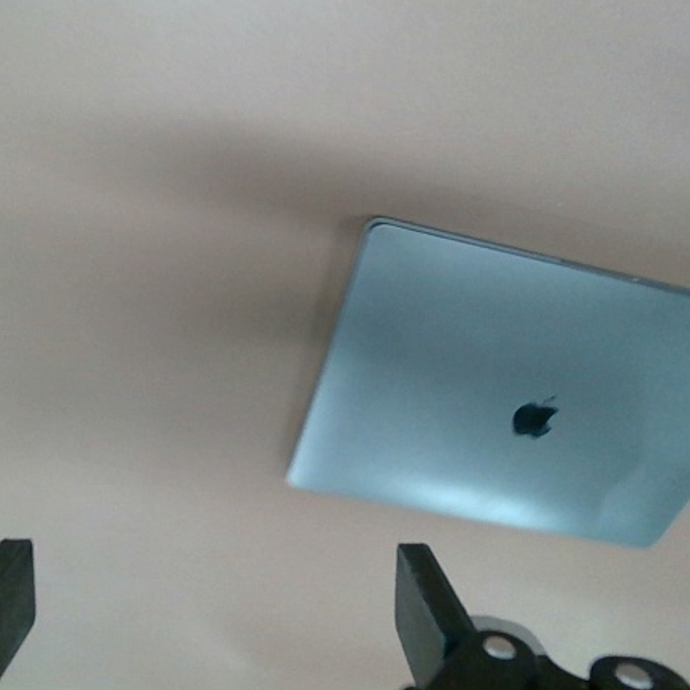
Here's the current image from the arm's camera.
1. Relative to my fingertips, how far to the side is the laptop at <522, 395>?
195 millimeters right
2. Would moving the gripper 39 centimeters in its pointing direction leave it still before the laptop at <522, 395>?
no
